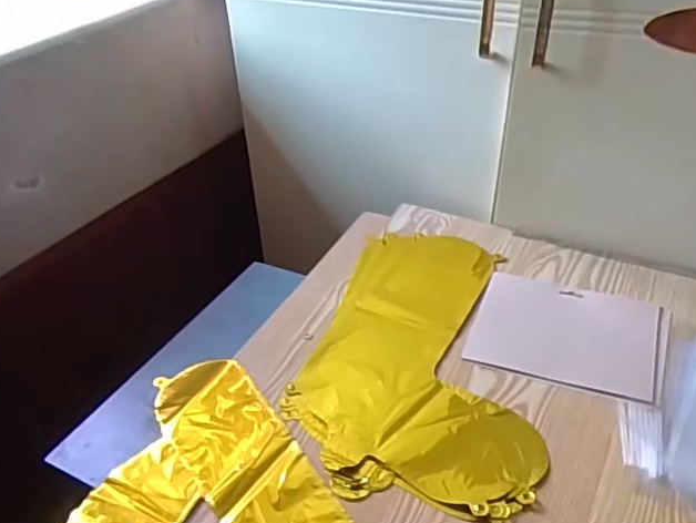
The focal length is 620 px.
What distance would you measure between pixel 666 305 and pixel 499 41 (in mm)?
373

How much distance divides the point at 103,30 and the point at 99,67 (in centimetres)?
5.6

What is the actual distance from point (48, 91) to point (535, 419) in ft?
2.801

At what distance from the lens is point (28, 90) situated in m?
0.948

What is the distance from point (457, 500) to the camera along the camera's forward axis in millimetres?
541

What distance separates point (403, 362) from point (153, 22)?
2.592ft

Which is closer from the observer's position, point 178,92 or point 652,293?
point 652,293

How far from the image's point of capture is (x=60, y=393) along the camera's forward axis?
1065 mm

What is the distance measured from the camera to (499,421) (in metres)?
0.622

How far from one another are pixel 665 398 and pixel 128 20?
987 mm

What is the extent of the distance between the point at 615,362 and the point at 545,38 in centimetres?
37.0

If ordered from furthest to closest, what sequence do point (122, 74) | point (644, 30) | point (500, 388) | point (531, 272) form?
point (122, 74), point (531, 272), point (644, 30), point (500, 388)

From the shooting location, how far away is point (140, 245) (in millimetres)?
1214

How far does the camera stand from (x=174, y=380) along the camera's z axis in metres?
0.700

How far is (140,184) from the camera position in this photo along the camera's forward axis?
46.63 inches

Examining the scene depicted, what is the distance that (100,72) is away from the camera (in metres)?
1.065

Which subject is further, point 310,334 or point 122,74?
point 122,74

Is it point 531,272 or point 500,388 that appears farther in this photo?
point 531,272

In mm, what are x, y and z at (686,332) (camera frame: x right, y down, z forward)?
(376, 85, 722)

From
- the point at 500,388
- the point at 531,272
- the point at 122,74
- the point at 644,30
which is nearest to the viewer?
the point at 500,388

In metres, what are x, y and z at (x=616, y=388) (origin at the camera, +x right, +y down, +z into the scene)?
(0.278, 0.135, 0.658)

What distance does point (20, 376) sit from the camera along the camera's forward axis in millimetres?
984

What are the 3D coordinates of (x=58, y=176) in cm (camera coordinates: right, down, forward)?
(-47.5, -13.4, 101.7)
